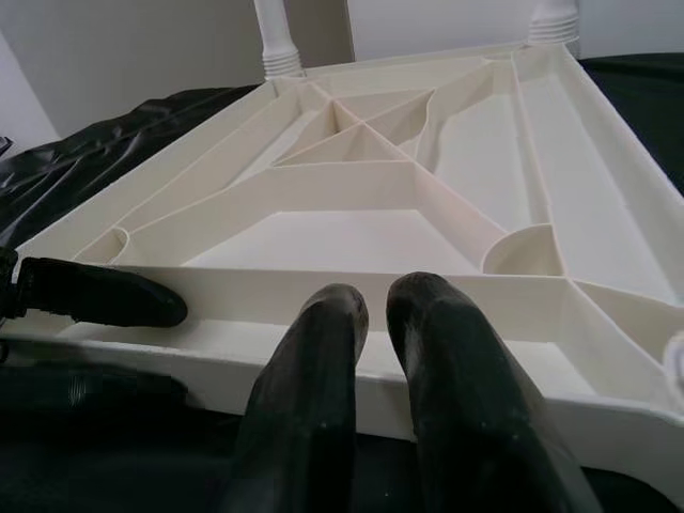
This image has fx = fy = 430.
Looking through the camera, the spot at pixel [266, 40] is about 0.508 meters away.
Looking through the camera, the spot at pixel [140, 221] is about 0.264 meters away.
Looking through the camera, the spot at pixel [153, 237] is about 0.239 meters away.
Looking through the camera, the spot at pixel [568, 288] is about 0.140 meters away.
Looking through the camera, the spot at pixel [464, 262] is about 0.198 meters away.
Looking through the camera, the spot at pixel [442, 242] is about 0.217 meters away.
